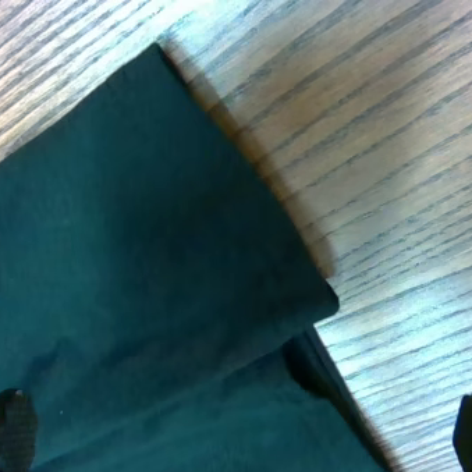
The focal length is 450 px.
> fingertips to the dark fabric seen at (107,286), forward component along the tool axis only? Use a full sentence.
Measured along the approach axis, the fingertips are short of the dark fabric by 83 millimeters.
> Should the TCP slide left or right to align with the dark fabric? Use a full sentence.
With the gripper as reference, the dark fabric sits to the left.
